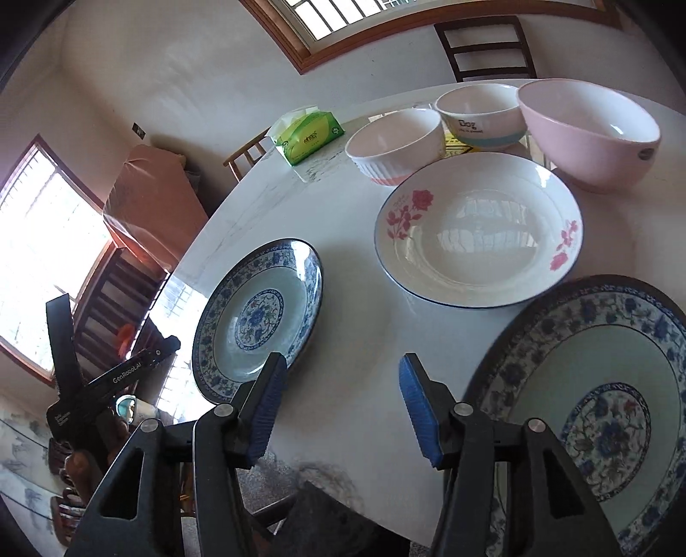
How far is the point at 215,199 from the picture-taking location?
2250 mm

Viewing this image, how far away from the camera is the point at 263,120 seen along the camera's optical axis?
4.207ft

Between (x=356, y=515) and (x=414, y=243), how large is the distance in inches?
8.47

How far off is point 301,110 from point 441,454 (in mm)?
568

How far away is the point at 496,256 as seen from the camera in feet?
0.587

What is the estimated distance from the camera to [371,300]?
0.720 feet

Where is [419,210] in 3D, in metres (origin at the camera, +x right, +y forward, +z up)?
(0.070, 0.224, 0.073)

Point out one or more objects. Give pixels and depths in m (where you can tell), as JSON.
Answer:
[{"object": "white rose plate", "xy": [478, 236], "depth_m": 0.197}, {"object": "pink bowl", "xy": [590, 131]}, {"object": "ribbed pink-white bowl", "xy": [397, 144]}]

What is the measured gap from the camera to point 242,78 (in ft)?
3.357

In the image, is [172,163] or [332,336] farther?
[172,163]

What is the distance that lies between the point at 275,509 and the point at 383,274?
0.222m

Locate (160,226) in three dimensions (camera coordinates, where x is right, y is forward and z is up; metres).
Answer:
(-1.455, 1.704, 0.522)

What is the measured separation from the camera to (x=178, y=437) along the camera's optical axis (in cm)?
6.5

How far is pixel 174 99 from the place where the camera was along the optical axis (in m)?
1.224

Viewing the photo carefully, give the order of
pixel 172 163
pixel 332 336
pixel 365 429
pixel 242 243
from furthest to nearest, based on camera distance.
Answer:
1. pixel 172 163
2. pixel 242 243
3. pixel 332 336
4. pixel 365 429

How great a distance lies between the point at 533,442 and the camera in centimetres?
5.4

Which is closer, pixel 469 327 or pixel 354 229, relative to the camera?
pixel 469 327

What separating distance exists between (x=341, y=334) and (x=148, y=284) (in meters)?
2.778
